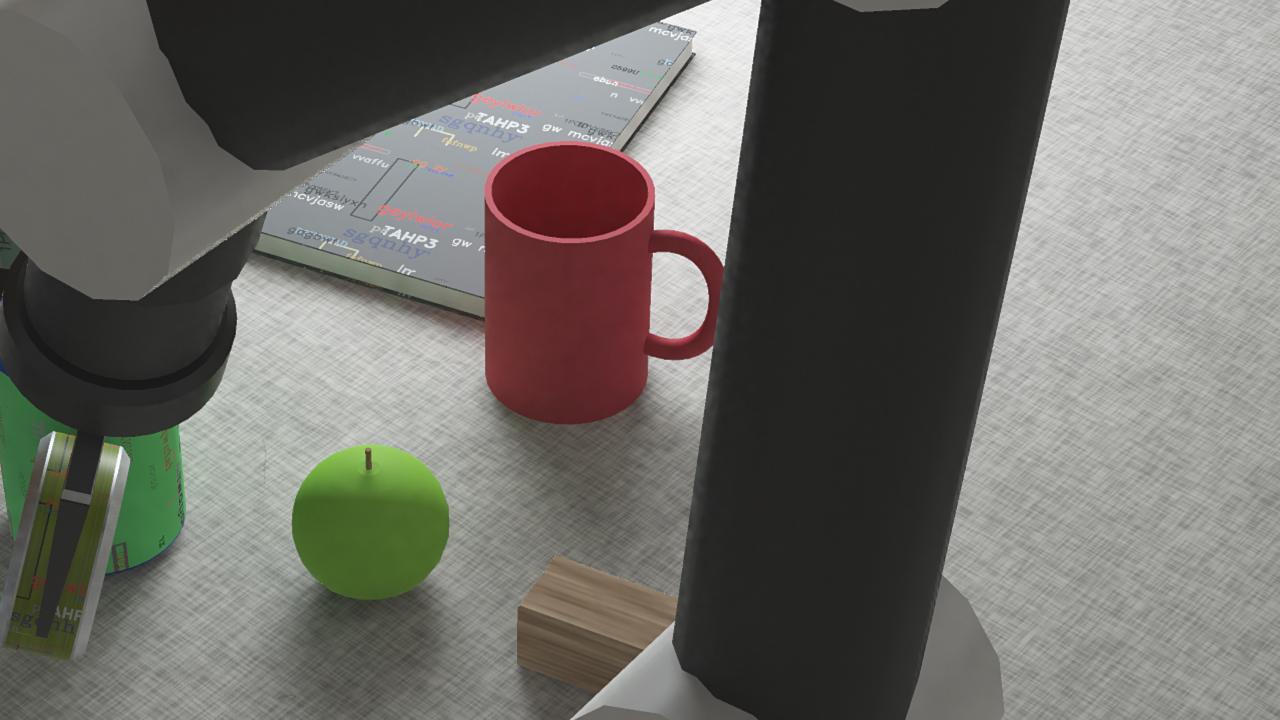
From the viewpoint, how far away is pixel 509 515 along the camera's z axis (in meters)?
1.27

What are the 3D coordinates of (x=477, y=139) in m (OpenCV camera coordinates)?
(-0.080, -0.108, 1.459)

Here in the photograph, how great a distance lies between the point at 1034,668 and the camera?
1212 millimetres

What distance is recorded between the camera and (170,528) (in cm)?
124.2

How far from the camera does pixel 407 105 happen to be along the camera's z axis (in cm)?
83.0

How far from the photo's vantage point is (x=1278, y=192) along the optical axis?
1.47 m

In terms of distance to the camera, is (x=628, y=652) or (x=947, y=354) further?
(x=628, y=652)

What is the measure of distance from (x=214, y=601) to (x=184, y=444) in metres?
0.10

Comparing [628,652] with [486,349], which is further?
[486,349]

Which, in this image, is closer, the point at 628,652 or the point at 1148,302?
the point at 628,652

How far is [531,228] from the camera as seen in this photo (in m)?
1.33

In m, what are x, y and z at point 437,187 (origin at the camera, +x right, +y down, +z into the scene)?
(-0.097, -0.083, 1.428)

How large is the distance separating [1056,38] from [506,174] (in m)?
0.59

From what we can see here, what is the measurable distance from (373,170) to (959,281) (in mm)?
711

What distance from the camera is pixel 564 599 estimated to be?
3.893ft

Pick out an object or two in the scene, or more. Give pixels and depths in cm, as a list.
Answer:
- can (37, 550): 110.5 cm

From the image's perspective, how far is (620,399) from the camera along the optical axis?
132.3cm

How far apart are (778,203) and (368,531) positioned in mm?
471
